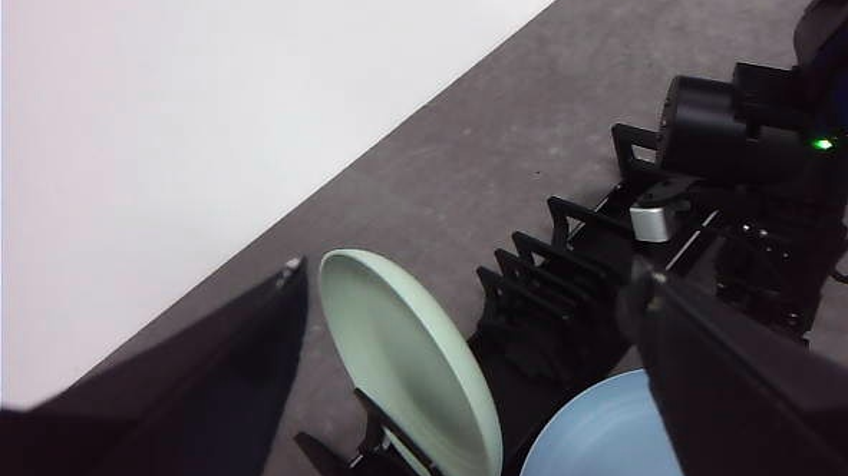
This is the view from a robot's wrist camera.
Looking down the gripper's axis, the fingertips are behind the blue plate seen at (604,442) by 257 millimetres.
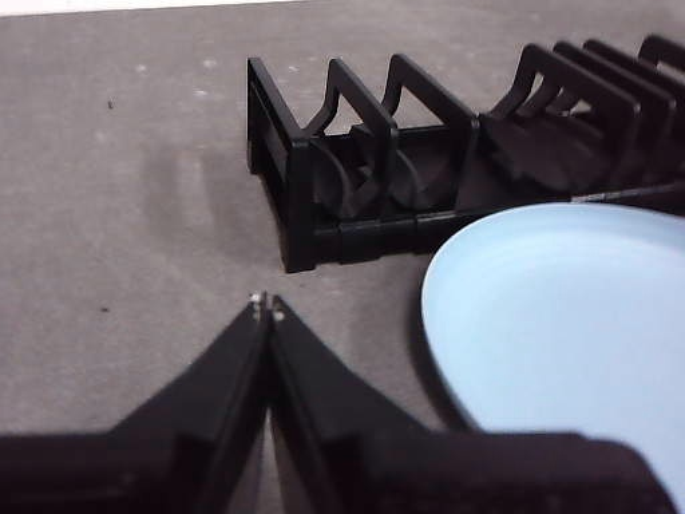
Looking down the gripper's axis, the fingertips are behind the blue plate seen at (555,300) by 155 millimetres.
